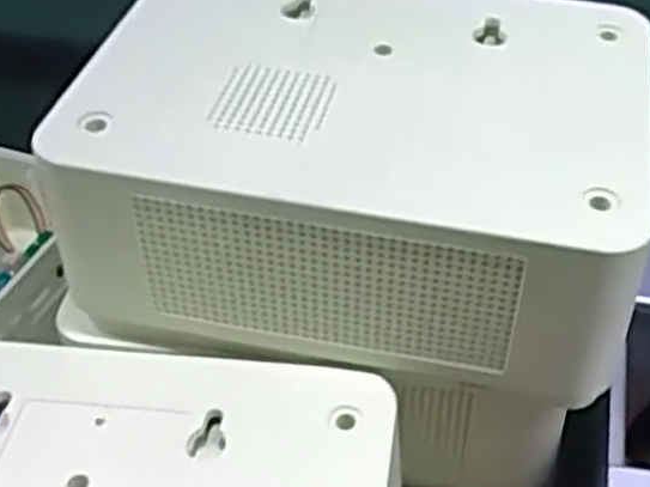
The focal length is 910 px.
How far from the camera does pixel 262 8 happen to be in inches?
9.85

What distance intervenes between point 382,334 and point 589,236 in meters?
0.057

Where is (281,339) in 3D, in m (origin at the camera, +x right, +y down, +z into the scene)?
(-0.010, 0.023, 0.220)

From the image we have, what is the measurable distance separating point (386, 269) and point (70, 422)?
3.30 inches

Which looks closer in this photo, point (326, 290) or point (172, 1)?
point (326, 290)

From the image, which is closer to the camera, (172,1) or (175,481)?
(175,481)

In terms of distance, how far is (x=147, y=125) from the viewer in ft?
0.697

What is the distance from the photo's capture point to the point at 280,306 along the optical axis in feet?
0.708

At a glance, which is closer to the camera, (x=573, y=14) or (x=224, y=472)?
(x=224, y=472)

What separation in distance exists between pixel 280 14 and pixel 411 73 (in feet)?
0.137

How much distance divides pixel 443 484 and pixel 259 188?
10.7cm

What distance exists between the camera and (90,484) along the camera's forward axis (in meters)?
0.208

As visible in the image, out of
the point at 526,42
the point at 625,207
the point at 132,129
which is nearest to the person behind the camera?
the point at 625,207

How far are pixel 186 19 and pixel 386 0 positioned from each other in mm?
54

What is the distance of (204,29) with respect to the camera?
0.242 metres

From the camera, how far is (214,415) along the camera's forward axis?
8.57 inches

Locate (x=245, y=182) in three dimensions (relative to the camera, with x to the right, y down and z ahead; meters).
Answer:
(-0.017, -0.013, 0.199)

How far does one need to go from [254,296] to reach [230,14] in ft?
0.267

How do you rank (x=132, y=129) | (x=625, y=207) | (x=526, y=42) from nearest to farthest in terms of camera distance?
(x=625, y=207) < (x=132, y=129) < (x=526, y=42)

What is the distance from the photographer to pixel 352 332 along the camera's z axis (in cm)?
21.8

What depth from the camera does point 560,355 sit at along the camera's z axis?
20.0 cm

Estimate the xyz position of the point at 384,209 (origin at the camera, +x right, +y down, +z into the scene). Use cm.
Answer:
(1.3, -0.7, 19.8)

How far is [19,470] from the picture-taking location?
0.210 metres
